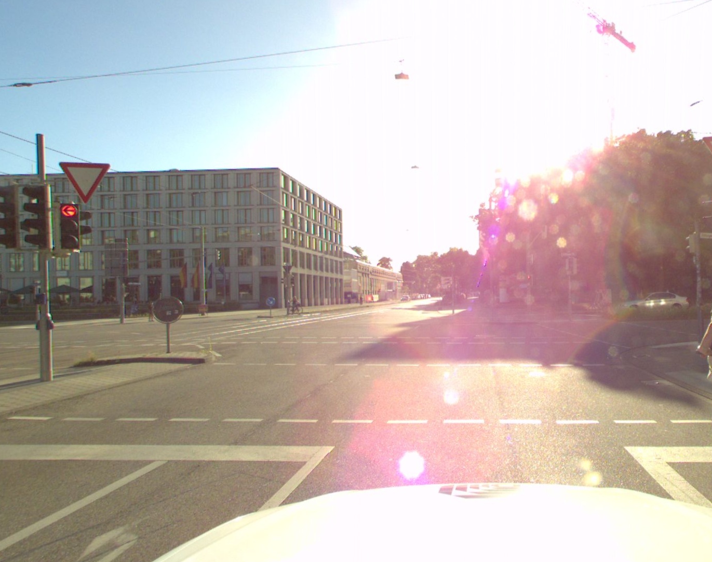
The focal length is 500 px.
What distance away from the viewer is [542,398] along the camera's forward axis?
7090 millimetres

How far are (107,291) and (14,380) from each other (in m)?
85.7

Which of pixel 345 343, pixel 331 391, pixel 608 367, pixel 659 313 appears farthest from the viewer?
pixel 659 313

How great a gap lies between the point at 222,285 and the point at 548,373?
77312 millimetres

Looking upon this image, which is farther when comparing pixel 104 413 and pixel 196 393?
pixel 196 393

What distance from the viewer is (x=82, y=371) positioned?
1189 centimetres

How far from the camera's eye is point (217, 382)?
9.92 m

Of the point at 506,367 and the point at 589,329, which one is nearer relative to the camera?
the point at 506,367

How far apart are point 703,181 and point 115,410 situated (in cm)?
4404

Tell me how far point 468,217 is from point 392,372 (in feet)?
142

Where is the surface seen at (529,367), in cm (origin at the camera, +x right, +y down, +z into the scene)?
(372, 184, 1023)

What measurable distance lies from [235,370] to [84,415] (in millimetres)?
3778

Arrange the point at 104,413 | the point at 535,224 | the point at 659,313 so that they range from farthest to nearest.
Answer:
the point at 535,224 > the point at 659,313 > the point at 104,413

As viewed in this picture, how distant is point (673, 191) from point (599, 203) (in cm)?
827

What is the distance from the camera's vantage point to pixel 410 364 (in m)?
11.4

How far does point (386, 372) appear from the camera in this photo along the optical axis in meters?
10.3

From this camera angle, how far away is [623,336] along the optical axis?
16.0m

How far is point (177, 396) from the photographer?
870 centimetres

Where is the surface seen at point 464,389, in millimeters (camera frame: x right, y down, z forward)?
(1815, 1782, 8130)

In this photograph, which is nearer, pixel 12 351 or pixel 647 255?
pixel 12 351

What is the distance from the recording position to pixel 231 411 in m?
7.34

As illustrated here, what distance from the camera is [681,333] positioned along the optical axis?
52.3 ft

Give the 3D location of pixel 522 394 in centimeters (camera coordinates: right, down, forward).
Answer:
(262, 177, 752)
